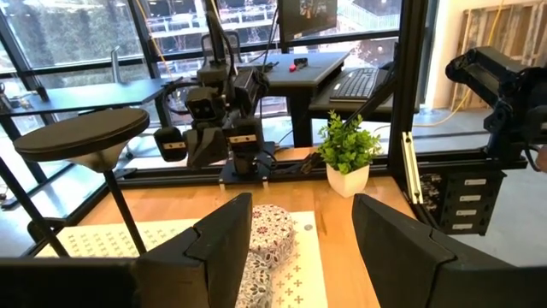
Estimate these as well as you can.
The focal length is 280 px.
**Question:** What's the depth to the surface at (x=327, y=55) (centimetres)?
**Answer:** 136 cm.

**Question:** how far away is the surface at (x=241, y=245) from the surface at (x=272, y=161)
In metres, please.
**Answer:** Best guess: 0.64 m.

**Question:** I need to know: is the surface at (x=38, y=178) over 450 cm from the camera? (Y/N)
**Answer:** N

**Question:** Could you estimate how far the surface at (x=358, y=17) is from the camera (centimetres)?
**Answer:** I'd estimate 306 cm.

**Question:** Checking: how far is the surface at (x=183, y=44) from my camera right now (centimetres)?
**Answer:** Maybe 317 cm.

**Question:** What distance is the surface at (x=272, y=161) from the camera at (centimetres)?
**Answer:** The camera is 73 cm from the surface at (x=272, y=161).

